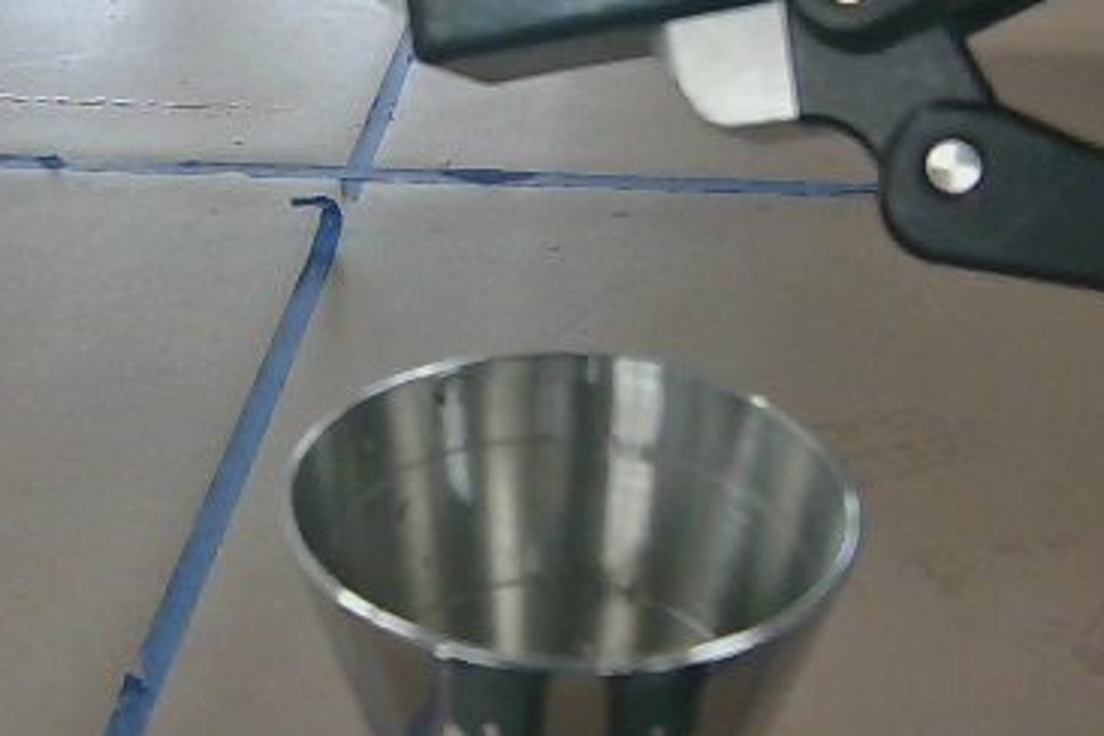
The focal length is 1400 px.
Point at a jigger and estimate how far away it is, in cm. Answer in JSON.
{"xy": [574, 556], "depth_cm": 19.6}
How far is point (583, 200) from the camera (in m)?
0.56
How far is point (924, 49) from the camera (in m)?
0.13
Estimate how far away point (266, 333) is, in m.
0.49
